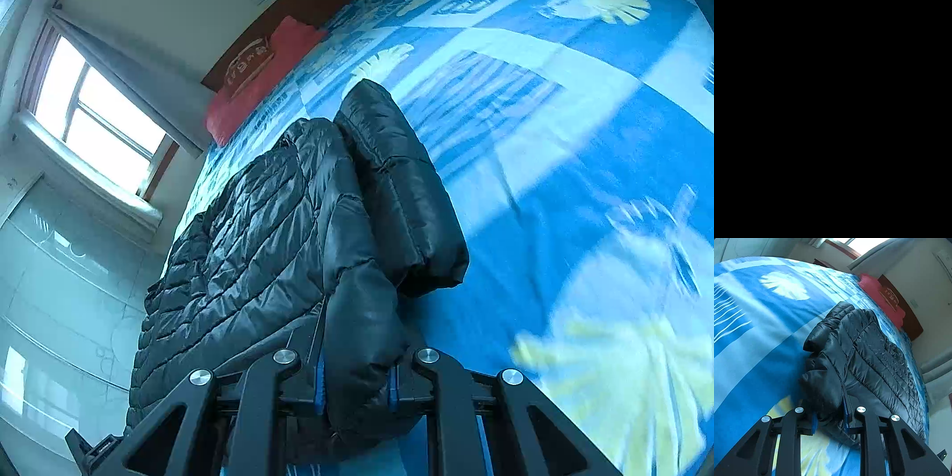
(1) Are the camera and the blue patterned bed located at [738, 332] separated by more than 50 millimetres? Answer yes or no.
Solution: yes
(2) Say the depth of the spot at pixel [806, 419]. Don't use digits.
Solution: sixty-seven millimetres
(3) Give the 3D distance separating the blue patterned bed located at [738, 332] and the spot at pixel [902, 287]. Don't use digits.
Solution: one thousand eight hundred forty-two millimetres
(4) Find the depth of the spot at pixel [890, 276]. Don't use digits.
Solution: one thousand one hundred forty-eight millimetres
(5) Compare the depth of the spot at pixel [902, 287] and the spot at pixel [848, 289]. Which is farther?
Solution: the spot at pixel [902, 287]
